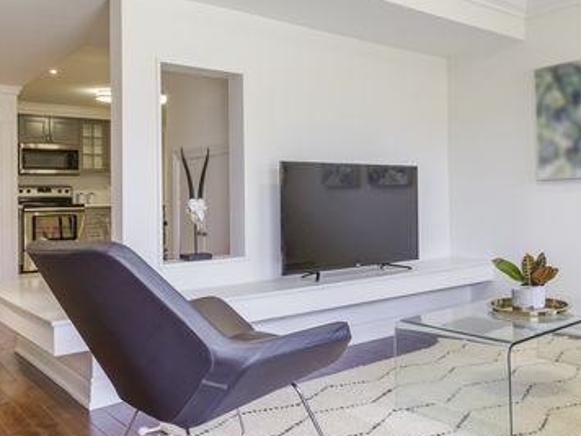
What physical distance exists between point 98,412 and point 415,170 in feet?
8.92

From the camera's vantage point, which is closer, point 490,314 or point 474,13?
point 490,314

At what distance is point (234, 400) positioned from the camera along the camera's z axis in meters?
1.86

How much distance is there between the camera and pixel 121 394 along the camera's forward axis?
6.88 ft

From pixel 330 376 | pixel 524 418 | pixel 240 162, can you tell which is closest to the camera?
pixel 524 418

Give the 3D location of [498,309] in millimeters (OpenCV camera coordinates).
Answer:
(1043, 456, 2876)

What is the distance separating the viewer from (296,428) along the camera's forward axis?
104 inches

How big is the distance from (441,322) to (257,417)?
3.12ft

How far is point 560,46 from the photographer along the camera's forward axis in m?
4.13

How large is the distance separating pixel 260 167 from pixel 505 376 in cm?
202

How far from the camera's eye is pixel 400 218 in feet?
14.6

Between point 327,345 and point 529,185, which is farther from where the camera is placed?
point 529,185

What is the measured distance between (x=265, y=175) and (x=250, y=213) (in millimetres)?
272

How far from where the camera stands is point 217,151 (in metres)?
4.39

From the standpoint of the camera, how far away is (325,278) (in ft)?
13.4

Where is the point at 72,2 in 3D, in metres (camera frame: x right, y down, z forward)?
(-1.28, -1.30, 3.82)

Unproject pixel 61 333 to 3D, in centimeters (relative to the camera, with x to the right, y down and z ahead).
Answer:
(-107, 55, 310)

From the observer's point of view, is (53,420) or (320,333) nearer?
(320,333)

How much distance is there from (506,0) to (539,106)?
32.1 inches

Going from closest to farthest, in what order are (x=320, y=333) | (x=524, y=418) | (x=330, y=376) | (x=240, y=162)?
(x=320, y=333) < (x=524, y=418) < (x=330, y=376) < (x=240, y=162)

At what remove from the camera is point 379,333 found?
4353 millimetres

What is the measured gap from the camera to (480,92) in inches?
187

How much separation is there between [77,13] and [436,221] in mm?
3058
